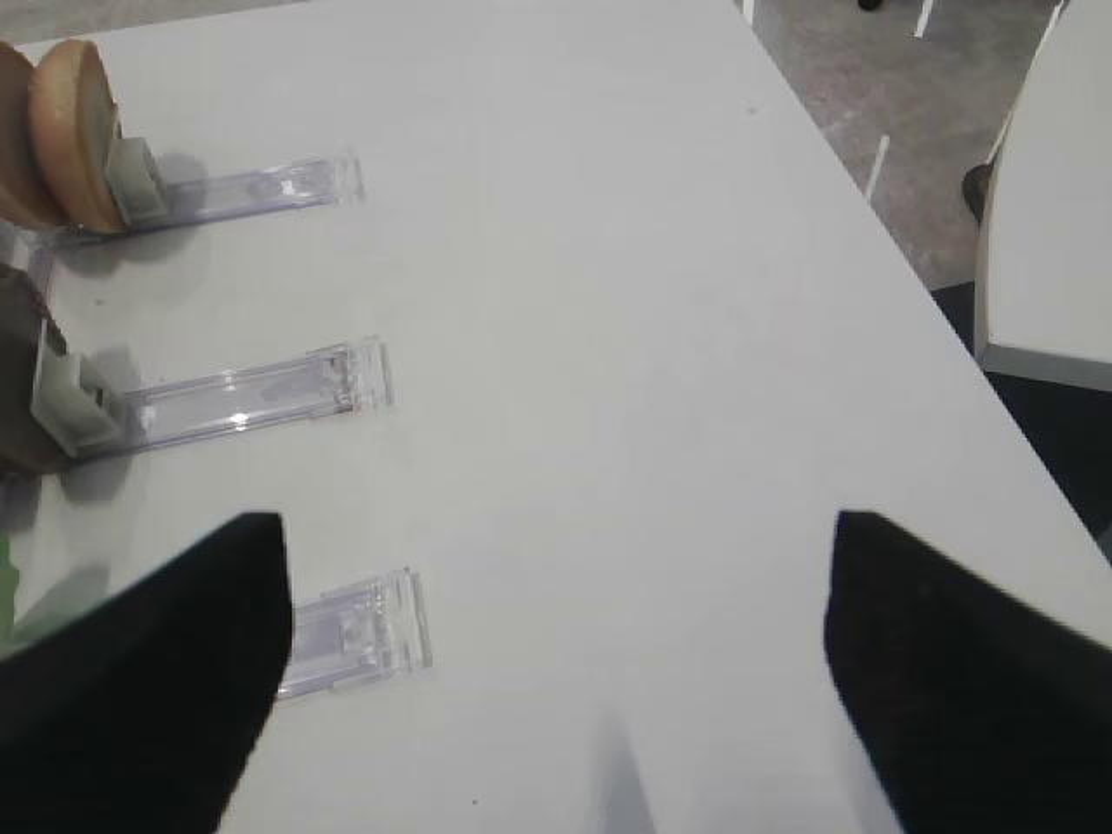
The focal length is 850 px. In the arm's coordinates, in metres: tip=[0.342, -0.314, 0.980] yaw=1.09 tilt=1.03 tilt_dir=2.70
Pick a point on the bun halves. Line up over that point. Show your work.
Bun halves: at (70, 113)
Spot straight below the gripper: (587, 823)
Error right in the image ≈ -0.213 m
Error up in the image ≈ 0.259 m
Image right, in the arm's axes = (cos(yaw), sin(yaw)) = (cos(1.09), sin(1.09)) = (0.462, 0.887)
Image up, in the arm's axes = (-sin(yaw), cos(yaw)) = (-0.887, 0.462)
Move = error right · image right + error up · image up = -0.213 · (0.462, 0.887) + 0.259 · (-0.887, 0.462) = (-0.328, -0.069) m
Goal = tip + move = (0.342, -0.314) + (-0.328, -0.069) = (0.014, -0.383) m
Distance to move = √((-0.328)² + (-0.069)²) = 0.335 m
Lined up before moving (within 0.02 m)? 0.335 ≥ 0.02, so no
